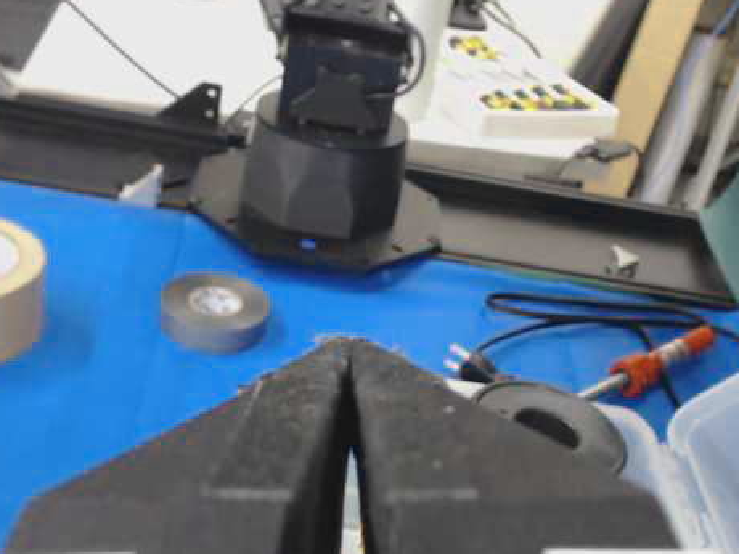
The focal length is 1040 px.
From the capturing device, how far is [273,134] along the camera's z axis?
2.231 feet

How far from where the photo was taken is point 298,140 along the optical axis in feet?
2.209

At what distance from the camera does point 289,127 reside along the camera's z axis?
68.1cm

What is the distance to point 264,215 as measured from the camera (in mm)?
716
